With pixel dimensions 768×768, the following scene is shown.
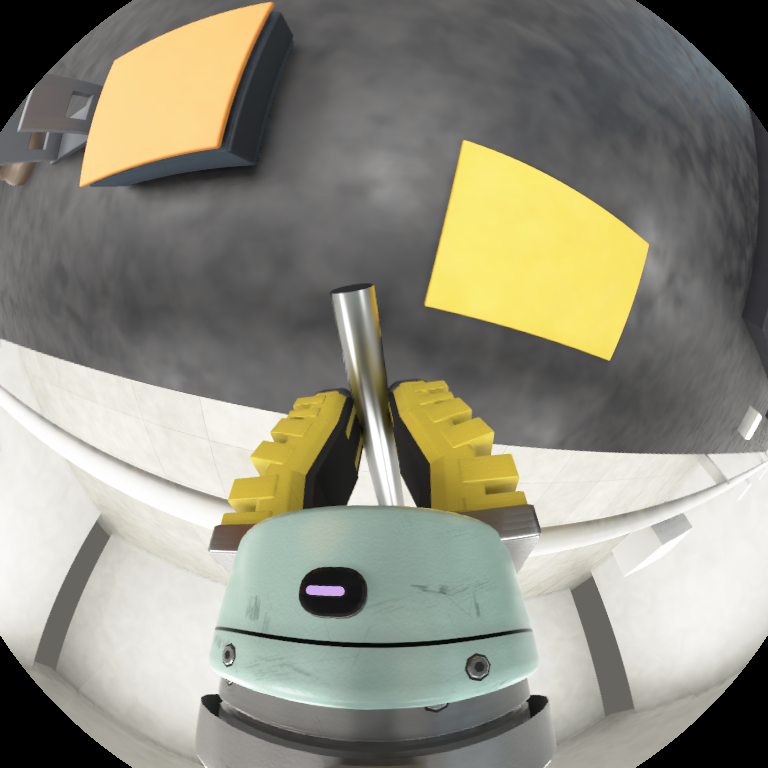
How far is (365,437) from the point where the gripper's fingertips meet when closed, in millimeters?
8

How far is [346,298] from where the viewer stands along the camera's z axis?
0.089 metres

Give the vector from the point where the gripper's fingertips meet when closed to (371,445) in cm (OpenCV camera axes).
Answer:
(-0.2, 0.9, 0.6)

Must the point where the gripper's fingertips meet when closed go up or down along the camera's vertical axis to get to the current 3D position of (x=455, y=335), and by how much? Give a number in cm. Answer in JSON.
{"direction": "up", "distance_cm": 6.0}

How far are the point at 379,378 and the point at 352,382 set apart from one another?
1.1 cm

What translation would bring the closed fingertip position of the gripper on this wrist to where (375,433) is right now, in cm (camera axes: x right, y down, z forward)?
(0.0, 0.2, 0.2)

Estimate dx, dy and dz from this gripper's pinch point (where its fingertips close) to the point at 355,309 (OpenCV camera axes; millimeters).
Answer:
(-6, -44, -26)

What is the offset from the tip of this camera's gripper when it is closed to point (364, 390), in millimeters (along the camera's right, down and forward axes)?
(-4, -16, -9)

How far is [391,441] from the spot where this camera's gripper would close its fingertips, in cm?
1.3

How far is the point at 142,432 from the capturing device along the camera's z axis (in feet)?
4.809

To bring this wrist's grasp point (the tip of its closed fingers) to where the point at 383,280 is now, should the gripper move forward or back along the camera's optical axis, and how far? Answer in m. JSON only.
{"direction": "forward", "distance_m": 0.085}

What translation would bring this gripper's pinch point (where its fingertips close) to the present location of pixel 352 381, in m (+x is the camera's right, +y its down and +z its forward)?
(-0.008, -0.020, -0.009)

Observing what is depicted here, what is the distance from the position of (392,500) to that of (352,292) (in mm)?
111

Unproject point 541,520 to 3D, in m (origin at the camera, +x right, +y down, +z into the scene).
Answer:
(1.414, 1.225, 1.995)

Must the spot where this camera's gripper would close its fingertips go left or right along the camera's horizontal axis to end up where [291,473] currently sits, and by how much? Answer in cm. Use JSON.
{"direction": "left", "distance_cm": 2.3}

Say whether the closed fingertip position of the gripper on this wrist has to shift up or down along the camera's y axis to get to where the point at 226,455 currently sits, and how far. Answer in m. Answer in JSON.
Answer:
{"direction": "down", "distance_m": 0.438}

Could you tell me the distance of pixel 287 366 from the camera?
0.237m

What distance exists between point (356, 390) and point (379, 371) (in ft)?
0.040

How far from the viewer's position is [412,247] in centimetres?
18.9

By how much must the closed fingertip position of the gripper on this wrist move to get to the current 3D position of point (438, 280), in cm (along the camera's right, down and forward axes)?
(4.6, -9.8, 8.1)
